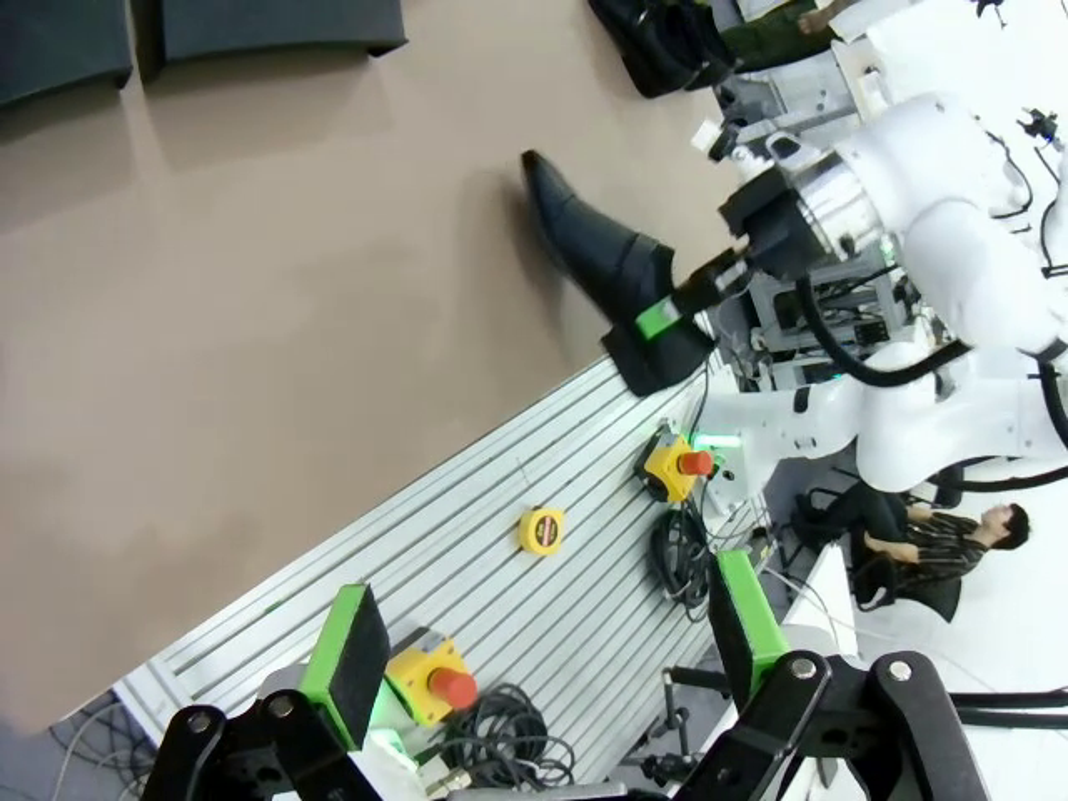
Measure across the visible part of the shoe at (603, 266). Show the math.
Real size ≈ 8.3 cm
Endpoints: (577, 282), (652, 239)
Apparent size = √((652 − 577)² + (282 − 239)²) = 86 px
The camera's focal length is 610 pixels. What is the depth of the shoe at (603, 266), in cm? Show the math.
Depth = focal length × real size ÷ apparent size = 610 × 8.3 ÷ 86 = 58.9 cm
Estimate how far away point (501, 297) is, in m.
0.581
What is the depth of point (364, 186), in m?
0.485
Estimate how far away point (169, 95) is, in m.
0.365
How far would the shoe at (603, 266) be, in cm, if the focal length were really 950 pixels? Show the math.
Depth = focal length × real size ÷ apparent size = 950 × 8.3 ÷ 86 = 91.7 cm
